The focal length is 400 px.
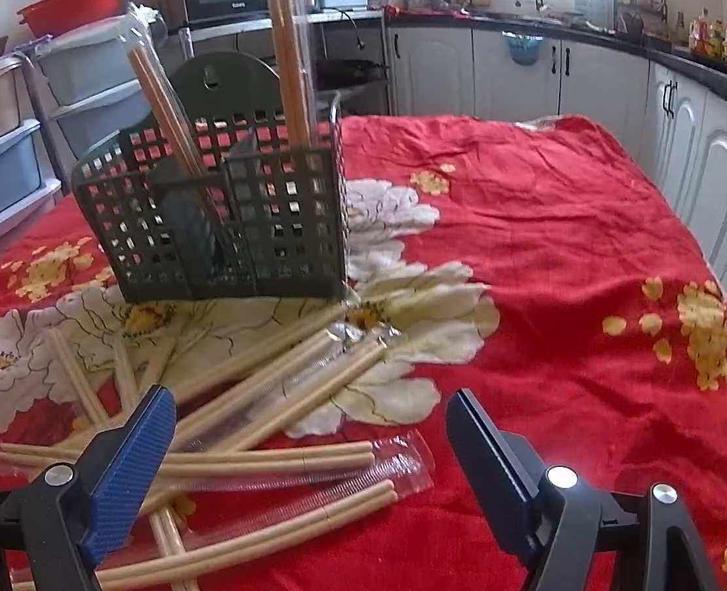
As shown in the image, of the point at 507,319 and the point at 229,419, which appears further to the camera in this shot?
the point at 507,319

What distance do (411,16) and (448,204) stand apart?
1686 millimetres

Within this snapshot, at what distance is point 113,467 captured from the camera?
6.9 centimetres

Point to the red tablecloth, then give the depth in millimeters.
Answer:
(543, 264), 263 millimeters

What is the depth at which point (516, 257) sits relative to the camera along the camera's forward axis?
0.273 m

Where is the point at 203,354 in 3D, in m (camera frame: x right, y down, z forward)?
(-0.092, 0.035, 0.219)

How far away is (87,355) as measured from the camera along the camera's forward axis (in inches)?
8.79

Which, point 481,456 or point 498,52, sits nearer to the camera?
point 481,456

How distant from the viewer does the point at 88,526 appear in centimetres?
5.6

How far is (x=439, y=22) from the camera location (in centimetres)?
148.2

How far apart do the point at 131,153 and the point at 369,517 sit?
28.8 cm

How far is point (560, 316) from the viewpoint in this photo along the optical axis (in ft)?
0.725

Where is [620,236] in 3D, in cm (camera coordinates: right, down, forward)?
(21.8, -4.8, 28.6)

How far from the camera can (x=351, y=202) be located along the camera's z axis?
0.350 m

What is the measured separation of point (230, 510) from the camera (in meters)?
0.148

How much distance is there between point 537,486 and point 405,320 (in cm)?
16.4

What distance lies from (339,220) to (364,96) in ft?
5.930

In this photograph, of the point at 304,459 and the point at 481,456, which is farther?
the point at 304,459
